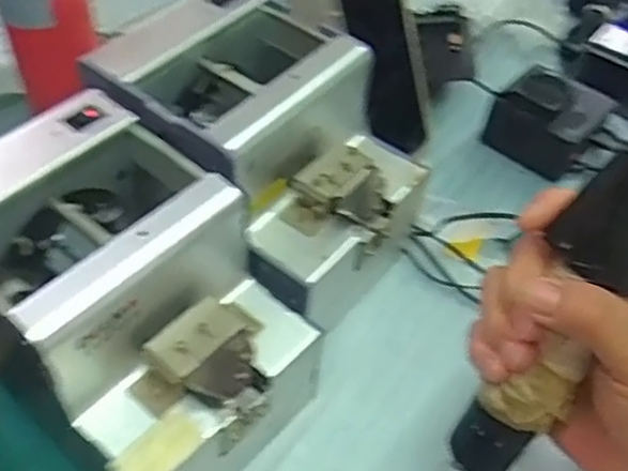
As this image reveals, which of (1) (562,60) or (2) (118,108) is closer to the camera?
(2) (118,108)

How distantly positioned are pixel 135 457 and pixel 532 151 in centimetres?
39.4

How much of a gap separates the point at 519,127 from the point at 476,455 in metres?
0.304

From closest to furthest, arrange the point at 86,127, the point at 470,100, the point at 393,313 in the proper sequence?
the point at 86,127
the point at 393,313
the point at 470,100

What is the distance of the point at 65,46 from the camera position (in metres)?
0.494

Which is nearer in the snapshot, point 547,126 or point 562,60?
point 547,126

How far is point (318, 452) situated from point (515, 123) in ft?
1.004

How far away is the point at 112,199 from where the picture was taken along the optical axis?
41.7 centimetres

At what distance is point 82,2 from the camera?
0.490m

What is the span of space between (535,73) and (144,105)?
0.324 metres

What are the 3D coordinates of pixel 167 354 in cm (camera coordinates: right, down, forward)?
(-7.1, 5.7, 34.3)

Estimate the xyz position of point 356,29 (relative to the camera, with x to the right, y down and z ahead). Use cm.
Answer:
(3.1, -15.0, 53.0)

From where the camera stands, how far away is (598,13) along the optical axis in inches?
27.44

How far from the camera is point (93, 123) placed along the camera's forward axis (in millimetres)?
384

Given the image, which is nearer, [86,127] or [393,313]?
[86,127]

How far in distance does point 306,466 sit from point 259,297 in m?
0.104

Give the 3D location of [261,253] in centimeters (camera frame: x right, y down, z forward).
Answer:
(-3.1, 1.0, 41.6)

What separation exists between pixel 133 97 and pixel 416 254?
230 mm

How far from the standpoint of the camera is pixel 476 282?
50.0 cm

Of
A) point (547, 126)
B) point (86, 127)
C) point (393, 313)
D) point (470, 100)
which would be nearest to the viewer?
point (86, 127)

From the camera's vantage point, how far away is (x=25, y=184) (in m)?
0.354

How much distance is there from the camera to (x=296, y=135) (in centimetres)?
43.7

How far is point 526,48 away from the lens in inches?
26.99
